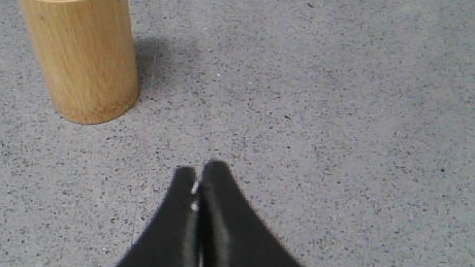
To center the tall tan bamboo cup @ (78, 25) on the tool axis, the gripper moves 3.6 inches to the left and 1.2 inches down.
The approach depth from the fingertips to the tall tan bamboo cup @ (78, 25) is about 10.0 inches.
